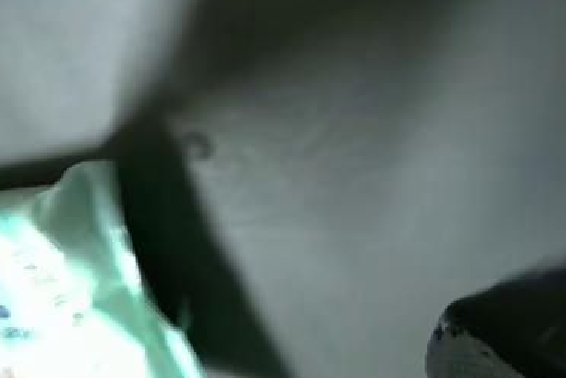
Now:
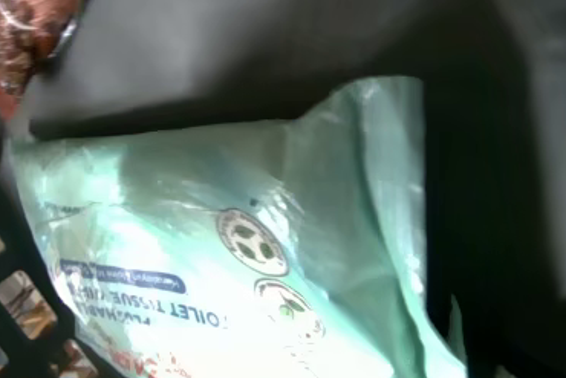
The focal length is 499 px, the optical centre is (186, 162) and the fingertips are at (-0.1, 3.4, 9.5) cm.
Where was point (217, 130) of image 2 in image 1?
[3, 196]
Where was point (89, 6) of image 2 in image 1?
out of view
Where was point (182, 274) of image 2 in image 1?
[4, 303]
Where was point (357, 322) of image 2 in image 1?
[114, 317]
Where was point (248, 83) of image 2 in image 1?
[32, 159]
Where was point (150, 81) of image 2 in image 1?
out of view
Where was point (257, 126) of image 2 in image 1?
[27, 193]
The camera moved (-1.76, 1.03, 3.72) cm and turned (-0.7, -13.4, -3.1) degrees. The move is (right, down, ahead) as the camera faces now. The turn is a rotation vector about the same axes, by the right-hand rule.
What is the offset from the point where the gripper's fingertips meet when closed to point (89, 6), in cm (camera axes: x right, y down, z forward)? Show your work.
In image 1: out of view, so can't triangulate
Estimated depth ≈ 10.2 cm
Right of the camera = (x − centre x) × depth / focal length = (89 − 186) × 10.2 / 499 = -2.0 cm
Down from the camera = (y − centre y) × depth / focal length = (6 − 162) × 10.2 / 499 = -3.2 cm
From the fingertips = (right, down, depth) − fingertips = (-2.0, -3.2, 10.2) − (-0.1, 3.4, 9.5) = (-1.9, -6.6, 0.7) cm
Between the fingers? no
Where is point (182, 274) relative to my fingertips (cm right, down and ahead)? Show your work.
In image 1: (4, 303)
Lens distortion: small
Corrected for the turn = (4, 303) rotated by (0.7, 13.4, 3.1) degrees = (122, 282)
Parallax in x = 122 − 182 = -60 px
Pixels from centre = 122 − 186 = -64 px
Depth = (focal length × move right − pixels from centre × move ahead) / parallax = (499 × (-1.76) − (-64) × 3.72) / (-60) = (-878.24 − (-238.08)) / (-60) = -640.16 / (-60) = 10.7 cm
Right of the camera = (x − centre x) × depth / focal length = (182 − 186) × 10.7 / 499 = -0.1 cm
Down from the camera = (y − centre y) × depth / focal length = (274 − 162) × 10.7 / 499 = 2.4 cm
From the fingertips = (right, down, depth) − fingertips = (-0.1, 2.4, 10.7) − (-0.1, 3.4, 9.5) = (0.0, -1.0, 1.2) cm
Between the fingers? maybe
